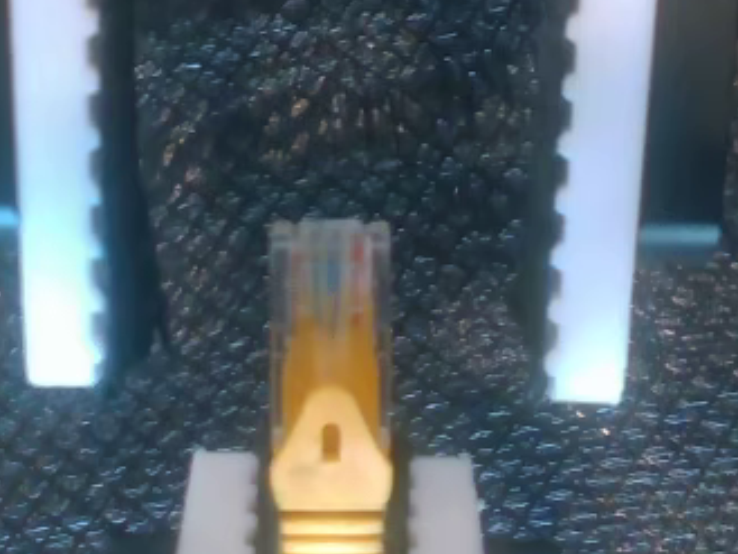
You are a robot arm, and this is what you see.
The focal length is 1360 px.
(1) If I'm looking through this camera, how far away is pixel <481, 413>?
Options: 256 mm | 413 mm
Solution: 413 mm
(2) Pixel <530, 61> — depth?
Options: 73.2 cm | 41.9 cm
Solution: 41.9 cm
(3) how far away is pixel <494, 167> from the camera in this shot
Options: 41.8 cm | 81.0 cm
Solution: 41.8 cm
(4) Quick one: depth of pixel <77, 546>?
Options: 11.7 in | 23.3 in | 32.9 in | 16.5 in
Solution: 16.5 in
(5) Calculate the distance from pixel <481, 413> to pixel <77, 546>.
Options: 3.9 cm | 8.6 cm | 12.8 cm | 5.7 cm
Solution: 12.8 cm
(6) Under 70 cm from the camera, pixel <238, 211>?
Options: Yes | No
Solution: Yes
